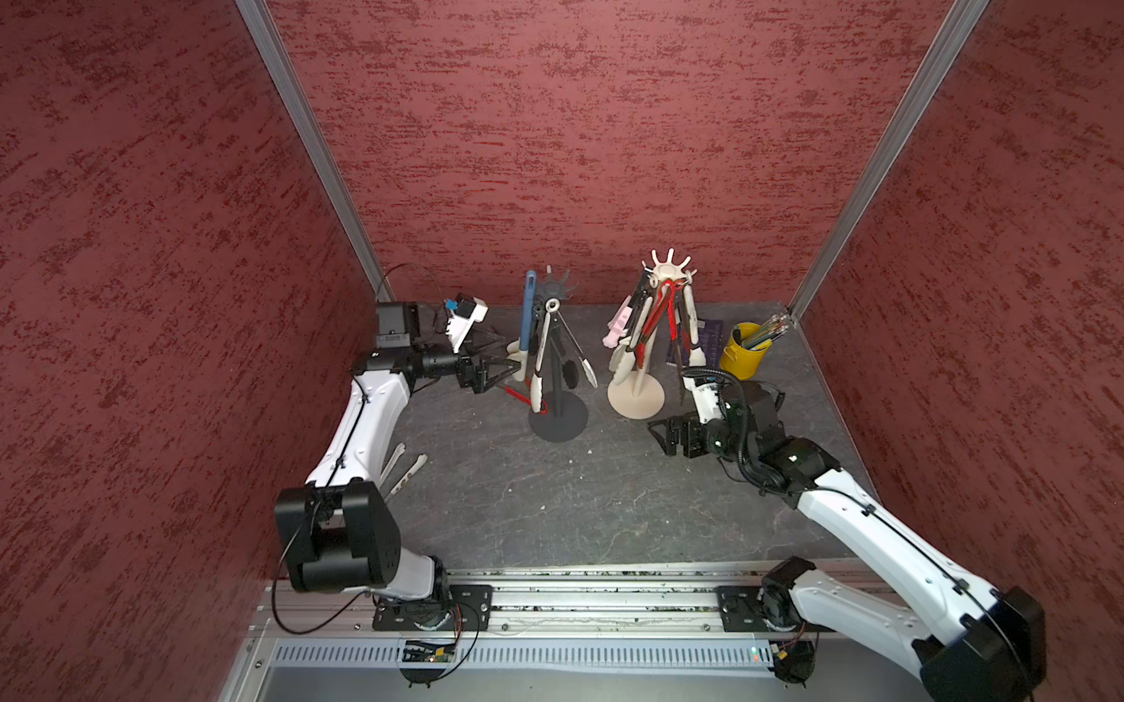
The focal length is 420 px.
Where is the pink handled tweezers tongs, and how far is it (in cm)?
(617, 327), 80.0 cm
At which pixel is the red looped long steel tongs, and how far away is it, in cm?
(675, 287), 72.3 cm
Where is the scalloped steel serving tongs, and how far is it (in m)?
(623, 356), 0.822 m
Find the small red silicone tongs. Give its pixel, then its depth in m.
(670, 285), 0.704 m
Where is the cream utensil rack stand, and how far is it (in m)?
(636, 396), 1.038 m
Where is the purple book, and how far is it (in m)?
(711, 334), 1.160 m
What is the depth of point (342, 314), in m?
1.02
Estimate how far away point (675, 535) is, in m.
0.84
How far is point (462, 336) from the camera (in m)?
0.69
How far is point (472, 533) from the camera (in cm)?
84.0
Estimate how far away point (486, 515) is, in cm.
86.4
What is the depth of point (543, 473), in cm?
92.3
